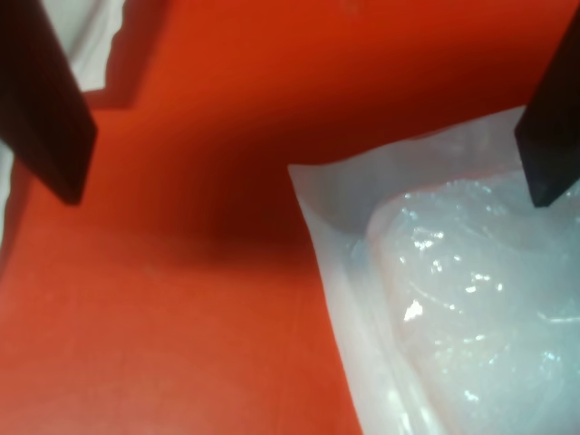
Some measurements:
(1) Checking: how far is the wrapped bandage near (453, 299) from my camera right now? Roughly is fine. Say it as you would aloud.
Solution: One hundred seventeen millimetres.
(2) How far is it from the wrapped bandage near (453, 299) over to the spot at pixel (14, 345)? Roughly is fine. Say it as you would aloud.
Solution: Ninety-five millimetres.
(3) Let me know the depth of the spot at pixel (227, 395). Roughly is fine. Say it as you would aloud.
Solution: One hundred thirteen millimetres.
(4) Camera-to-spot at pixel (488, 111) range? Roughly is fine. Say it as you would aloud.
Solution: One hundred fifty millimetres.
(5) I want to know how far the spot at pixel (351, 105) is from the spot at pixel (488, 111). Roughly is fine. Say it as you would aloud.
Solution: Thirty-seven millimetres.
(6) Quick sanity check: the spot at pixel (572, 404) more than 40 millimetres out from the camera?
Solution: Yes.
